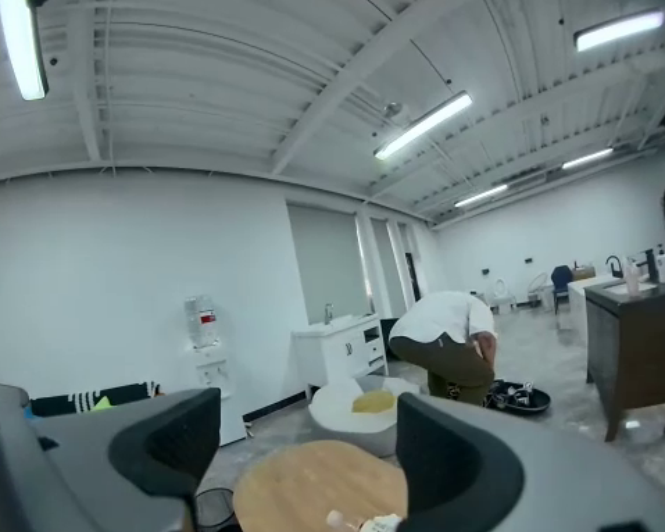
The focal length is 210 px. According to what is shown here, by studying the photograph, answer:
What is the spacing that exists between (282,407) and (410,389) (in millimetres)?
1334

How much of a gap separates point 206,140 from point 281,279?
5.528 ft

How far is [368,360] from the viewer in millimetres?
2230

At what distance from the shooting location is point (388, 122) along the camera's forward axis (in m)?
2.196

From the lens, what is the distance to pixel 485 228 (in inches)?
186.95

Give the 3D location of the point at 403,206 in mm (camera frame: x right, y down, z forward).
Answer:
(1543, -1310, 4494)

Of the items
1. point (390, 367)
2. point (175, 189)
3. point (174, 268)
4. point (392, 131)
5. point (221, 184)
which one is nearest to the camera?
point (174, 268)

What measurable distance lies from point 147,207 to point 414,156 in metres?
3.453

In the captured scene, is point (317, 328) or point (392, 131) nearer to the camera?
point (317, 328)

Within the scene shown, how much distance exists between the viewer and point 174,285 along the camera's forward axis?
1.542 m

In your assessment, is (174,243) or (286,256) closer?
(174,243)

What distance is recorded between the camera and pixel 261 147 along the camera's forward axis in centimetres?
216.1

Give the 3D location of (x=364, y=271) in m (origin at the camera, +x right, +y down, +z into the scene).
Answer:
(0.534, 0.088, 3.508)

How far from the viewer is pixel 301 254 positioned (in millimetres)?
2699

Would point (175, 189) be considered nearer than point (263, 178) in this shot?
Yes

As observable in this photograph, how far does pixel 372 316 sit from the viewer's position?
246.4 cm

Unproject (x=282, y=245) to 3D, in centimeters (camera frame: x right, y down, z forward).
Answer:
(-58.6, -25.3, 243.2)

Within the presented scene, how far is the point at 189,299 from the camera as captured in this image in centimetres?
146.7

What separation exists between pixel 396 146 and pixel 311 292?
6.451 feet

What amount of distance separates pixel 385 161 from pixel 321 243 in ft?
5.116

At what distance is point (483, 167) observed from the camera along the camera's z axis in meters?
3.462

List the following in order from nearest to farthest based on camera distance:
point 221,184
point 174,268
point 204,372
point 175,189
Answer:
1. point 204,372
2. point 174,268
3. point 175,189
4. point 221,184

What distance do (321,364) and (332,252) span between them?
1.692 m
